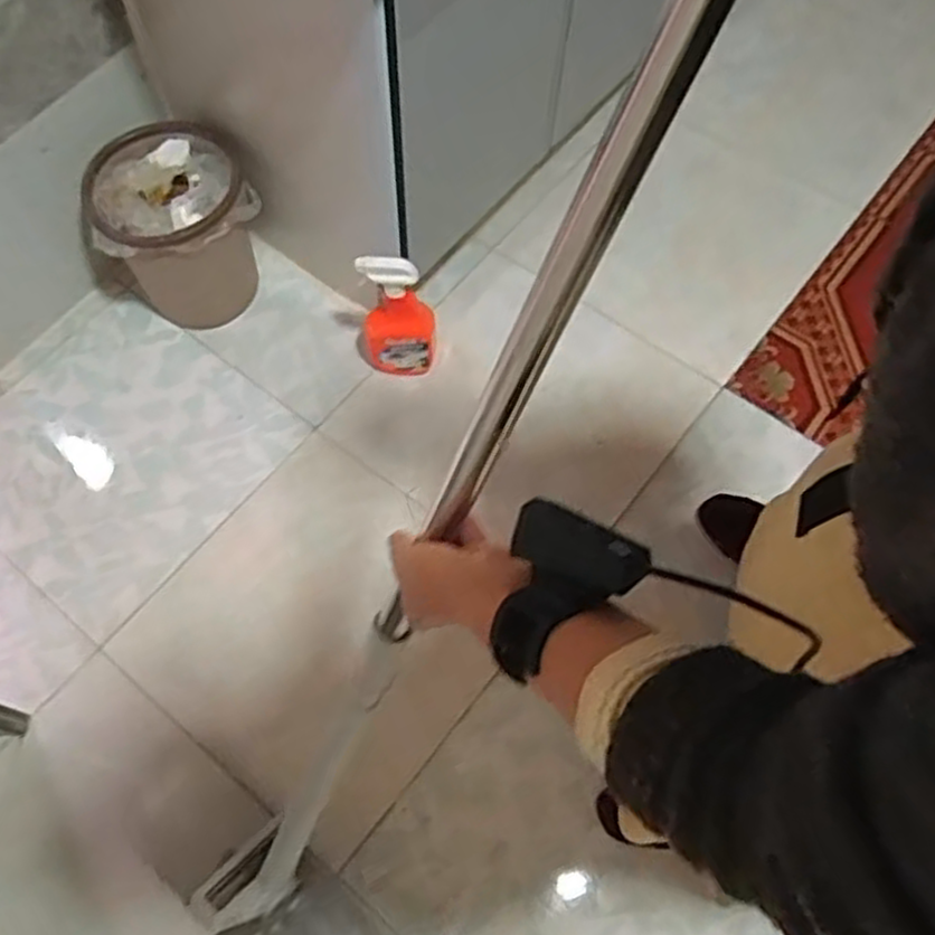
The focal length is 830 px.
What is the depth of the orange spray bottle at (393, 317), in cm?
136.8
